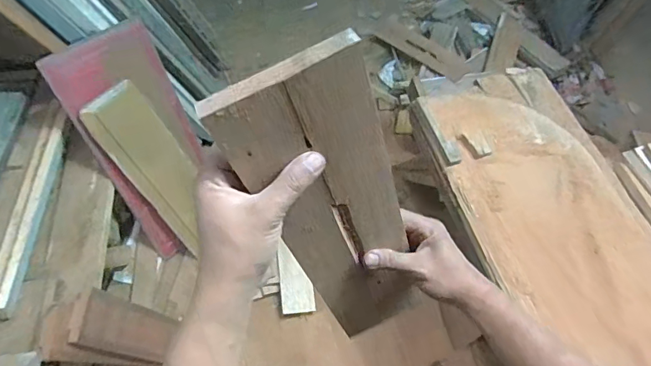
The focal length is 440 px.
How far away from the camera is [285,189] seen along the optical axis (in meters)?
0.34

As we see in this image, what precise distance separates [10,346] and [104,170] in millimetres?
493

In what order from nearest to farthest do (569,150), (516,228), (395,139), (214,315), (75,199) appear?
1. (214,315)
2. (516,228)
3. (569,150)
4. (75,199)
5. (395,139)

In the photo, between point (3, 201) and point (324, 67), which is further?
point (3, 201)

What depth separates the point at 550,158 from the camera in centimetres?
110.2

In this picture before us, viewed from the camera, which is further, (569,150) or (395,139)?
(395,139)

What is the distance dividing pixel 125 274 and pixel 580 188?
1367 mm

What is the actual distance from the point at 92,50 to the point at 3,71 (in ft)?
1.03

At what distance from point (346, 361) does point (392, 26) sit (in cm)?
146.0

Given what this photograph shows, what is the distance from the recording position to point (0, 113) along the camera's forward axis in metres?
1.20

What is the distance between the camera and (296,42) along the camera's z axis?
204.3 cm

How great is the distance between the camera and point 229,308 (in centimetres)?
33.4

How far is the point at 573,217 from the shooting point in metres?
1.03

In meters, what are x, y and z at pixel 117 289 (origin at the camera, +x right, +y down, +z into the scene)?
(-0.680, 0.350, 1.441)

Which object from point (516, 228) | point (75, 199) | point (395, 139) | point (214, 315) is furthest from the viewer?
point (395, 139)

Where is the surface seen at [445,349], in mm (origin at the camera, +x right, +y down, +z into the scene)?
(368, 508, 1346)

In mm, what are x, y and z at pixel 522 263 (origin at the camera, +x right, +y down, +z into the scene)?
(422, 172, 944)

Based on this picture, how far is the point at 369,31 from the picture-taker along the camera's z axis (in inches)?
81.38

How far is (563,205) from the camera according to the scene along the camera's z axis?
1.04 metres

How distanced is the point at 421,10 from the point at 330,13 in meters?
0.46

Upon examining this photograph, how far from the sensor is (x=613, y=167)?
46.35 inches

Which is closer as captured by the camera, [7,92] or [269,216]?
[269,216]

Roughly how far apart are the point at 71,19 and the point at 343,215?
1.03 metres
